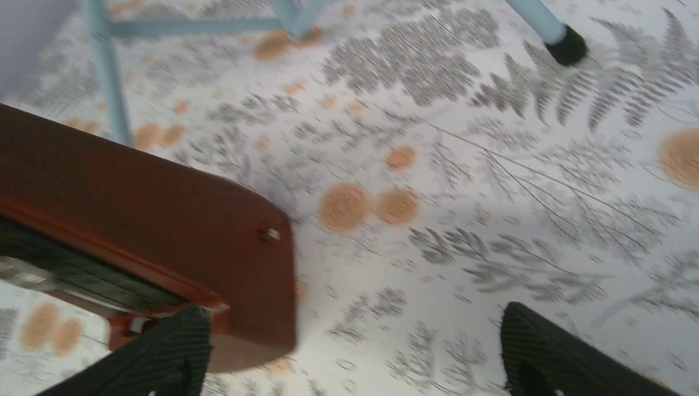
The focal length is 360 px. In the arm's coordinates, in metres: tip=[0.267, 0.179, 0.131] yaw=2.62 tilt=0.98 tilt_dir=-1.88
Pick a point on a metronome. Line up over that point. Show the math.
Metronome: at (137, 237)
Going straight down, the gripper lands at: (428, 363)
Gap right in the image ≈ -0.098 m
Gap up in the image ≈ 0.040 m
Image right, in the arm's axes = (cos(yaw), sin(yaw)) = (cos(2.62), sin(2.62)) = (-0.867, 0.498)
Image up, in the arm's axes = (-sin(yaw), cos(yaw)) = (-0.498, -0.867)
Move = gap right × image right + gap up × image up = -0.098 × (-0.867, 0.498) + 0.040 × (-0.498, -0.867) = (0.065, -0.083) m
New position = tip + move = (0.267, 0.179) + (0.065, -0.083) = (0.332, 0.096) m
Length of the move = √(0.065² + (-0.083)²) = 0.105 m
Already lined up (within 0.02 m)? 0.105 ≥ 0.02, so no
